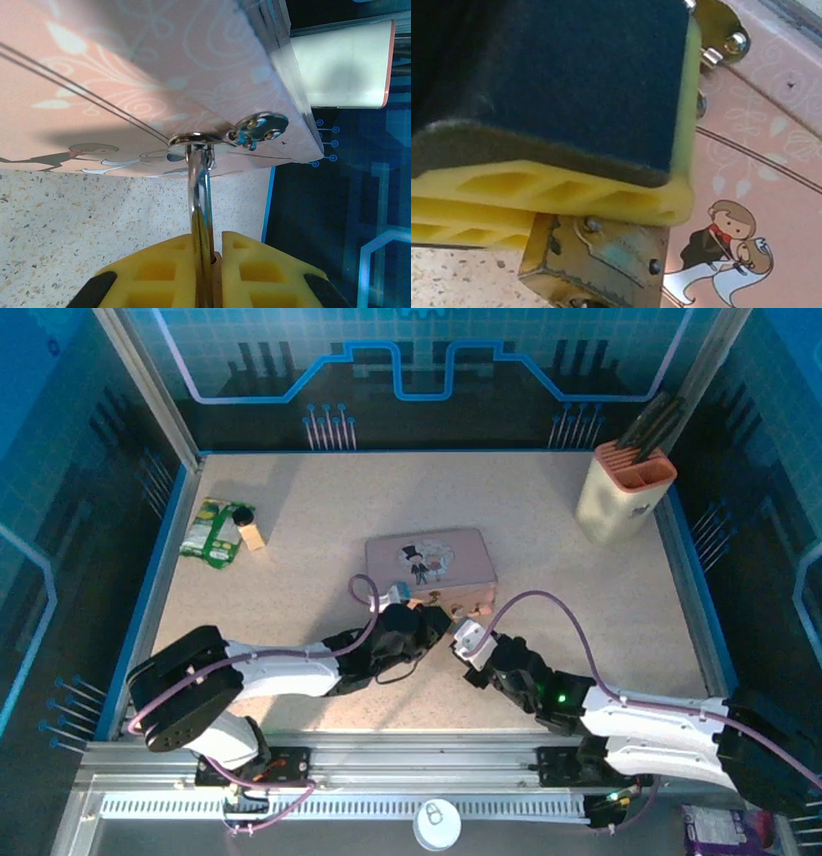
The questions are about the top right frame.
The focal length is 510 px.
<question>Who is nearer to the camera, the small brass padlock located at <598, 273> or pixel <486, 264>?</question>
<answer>the small brass padlock located at <598, 273></answer>
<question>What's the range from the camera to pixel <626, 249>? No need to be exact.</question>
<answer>0.09 meters</answer>
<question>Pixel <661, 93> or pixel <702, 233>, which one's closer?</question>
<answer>pixel <661, 93></answer>
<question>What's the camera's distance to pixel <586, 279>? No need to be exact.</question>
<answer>0.09 meters</answer>
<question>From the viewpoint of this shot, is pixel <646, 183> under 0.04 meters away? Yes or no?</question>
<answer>no</answer>
